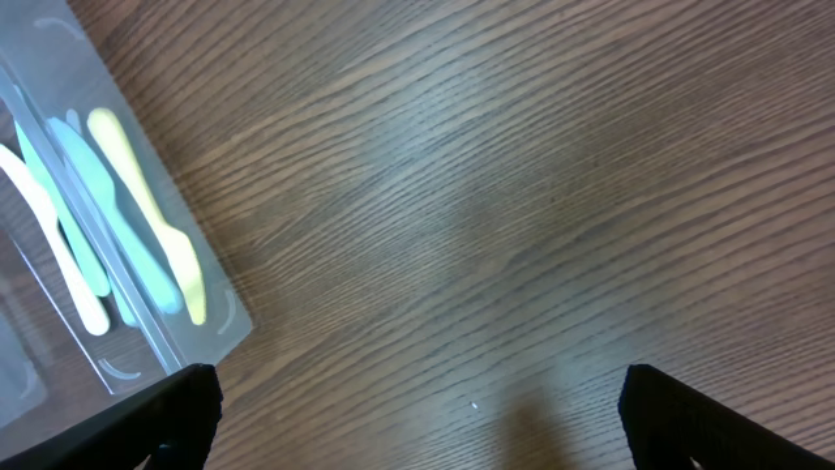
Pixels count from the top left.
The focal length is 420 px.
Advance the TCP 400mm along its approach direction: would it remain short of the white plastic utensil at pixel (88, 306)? no
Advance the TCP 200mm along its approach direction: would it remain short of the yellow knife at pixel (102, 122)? yes
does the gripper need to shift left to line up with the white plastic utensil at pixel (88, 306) yes
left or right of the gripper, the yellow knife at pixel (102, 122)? left
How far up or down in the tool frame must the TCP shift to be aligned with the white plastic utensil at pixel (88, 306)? down by 126mm
